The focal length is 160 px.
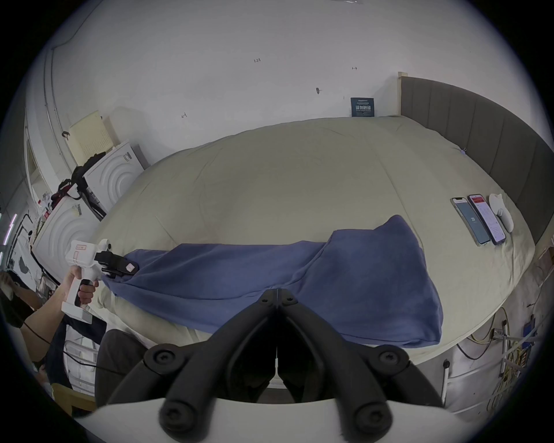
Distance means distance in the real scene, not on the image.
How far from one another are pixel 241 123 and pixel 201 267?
3.558ft

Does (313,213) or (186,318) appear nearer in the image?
(186,318)

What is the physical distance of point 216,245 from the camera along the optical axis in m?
0.299

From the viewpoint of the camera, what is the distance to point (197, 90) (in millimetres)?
819

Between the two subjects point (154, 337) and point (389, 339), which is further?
point (154, 337)

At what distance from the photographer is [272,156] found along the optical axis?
21.27 inches

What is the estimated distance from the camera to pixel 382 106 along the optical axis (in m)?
0.808

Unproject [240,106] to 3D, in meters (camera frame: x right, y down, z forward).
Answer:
(-0.248, -0.784, 0.920)

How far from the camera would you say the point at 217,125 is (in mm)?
1016

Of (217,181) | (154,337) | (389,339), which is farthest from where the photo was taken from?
(217,181)

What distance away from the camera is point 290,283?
0.221 m

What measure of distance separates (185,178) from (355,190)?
0.628 m

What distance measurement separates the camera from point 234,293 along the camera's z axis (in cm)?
22.7

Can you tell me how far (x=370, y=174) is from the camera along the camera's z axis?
36.6 cm

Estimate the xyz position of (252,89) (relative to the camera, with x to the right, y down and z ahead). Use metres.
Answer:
(-0.163, -0.861, 0.836)

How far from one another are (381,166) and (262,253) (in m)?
0.390

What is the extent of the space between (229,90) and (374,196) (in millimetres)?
1109

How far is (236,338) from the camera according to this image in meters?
0.057

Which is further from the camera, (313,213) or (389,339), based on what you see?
(313,213)

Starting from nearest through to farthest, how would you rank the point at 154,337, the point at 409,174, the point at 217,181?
the point at 154,337, the point at 409,174, the point at 217,181

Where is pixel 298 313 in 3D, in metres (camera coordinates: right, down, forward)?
(0.011, 0.048, 0.076)

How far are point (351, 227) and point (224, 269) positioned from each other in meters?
0.232

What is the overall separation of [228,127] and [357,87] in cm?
94.7
